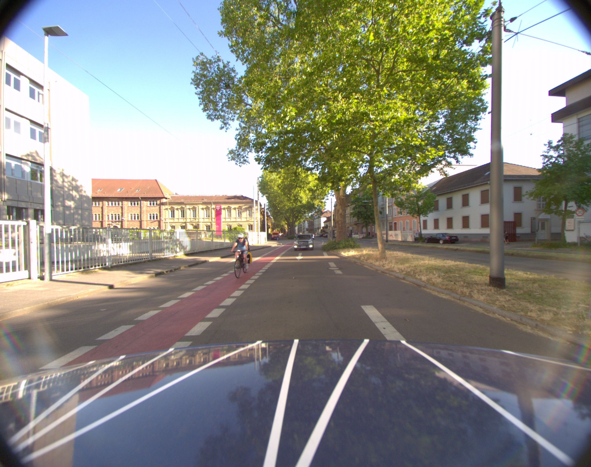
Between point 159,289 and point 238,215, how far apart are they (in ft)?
164

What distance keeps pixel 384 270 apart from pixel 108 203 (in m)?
67.9

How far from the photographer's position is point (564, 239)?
794 inches

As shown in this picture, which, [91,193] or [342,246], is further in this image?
[91,193]

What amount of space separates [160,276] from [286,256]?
8.26m

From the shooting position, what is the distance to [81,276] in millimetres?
8402

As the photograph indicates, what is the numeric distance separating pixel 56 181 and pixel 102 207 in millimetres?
32584

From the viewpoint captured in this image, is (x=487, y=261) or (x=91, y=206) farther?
(x=91, y=206)

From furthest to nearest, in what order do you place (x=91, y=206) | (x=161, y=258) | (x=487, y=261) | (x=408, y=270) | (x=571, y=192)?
1. (x=91, y=206)
2. (x=571, y=192)
3. (x=161, y=258)
4. (x=487, y=261)
5. (x=408, y=270)

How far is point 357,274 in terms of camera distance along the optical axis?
8.12 metres

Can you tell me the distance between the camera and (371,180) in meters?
9.50

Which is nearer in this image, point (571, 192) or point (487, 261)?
point (487, 261)

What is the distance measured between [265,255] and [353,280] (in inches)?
413

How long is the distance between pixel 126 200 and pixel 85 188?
87.5 ft

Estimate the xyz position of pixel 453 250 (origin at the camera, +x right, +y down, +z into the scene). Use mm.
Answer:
(12859, 1161, 17060)

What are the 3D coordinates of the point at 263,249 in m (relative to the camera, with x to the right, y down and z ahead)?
(-4.06, 1.65, 25.78)

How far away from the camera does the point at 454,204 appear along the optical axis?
3259 centimetres

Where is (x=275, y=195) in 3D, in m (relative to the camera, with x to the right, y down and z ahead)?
(-5.77, -11.05, 57.03)

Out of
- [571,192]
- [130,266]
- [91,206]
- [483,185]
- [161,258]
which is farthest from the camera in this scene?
[91,206]

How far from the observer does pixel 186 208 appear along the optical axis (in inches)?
2118

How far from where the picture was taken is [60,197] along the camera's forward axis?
1023 inches

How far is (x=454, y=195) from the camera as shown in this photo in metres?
32.6

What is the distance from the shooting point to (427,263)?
8.86 metres
